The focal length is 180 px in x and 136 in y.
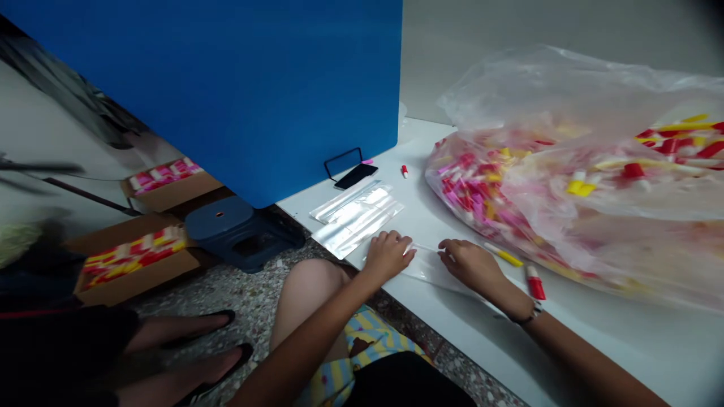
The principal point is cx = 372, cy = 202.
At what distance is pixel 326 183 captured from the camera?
57.7cm

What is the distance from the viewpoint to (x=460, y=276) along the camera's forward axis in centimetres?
27.3

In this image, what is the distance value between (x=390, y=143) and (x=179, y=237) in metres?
1.235

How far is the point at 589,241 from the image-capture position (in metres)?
0.289

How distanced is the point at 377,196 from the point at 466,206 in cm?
21.3

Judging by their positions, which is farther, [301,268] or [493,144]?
[493,144]

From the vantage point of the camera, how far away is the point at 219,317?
827 millimetres

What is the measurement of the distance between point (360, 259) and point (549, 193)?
41.0 cm

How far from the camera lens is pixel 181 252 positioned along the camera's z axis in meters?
0.867

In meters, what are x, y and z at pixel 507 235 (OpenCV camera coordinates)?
(0.262, 0.084, 0.345)

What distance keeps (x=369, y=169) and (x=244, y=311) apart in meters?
1.112

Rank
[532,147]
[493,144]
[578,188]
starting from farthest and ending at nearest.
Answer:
1. [493,144]
2. [532,147]
3. [578,188]

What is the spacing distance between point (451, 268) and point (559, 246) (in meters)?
0.174

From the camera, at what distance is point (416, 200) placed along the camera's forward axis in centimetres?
50.8

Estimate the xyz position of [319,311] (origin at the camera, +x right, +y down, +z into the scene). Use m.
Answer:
(-0.083, 0.223, 0.273)

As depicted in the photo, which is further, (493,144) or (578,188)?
(493,144)

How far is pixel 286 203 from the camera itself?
0.534 metres

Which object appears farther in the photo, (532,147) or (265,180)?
(265,180)

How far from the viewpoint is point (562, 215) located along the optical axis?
26.4 cm

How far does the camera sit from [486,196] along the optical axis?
0.355m

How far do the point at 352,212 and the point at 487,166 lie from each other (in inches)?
12.99

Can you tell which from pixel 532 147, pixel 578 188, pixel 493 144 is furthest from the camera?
pixel 493 144

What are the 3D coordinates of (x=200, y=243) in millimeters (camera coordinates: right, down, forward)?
(-762, 241, 785)
